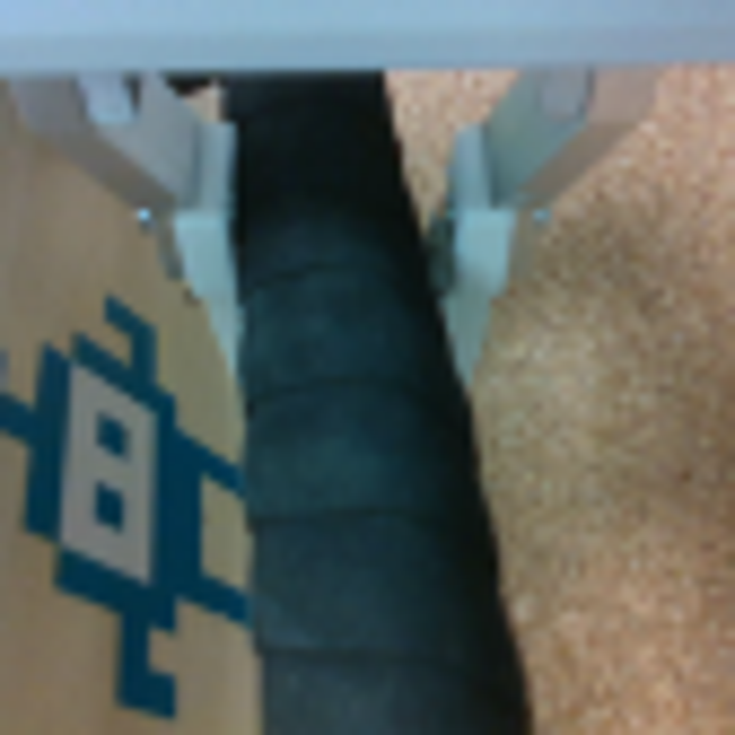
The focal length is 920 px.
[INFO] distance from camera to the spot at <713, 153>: 11in.
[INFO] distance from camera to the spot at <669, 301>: 11in.
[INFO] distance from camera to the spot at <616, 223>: 11in.
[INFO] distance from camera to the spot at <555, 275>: 11in.
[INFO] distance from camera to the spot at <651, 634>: 9in.
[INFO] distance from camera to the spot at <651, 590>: 9in.
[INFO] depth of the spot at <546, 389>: 11in.
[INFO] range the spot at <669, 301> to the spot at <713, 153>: 2in.
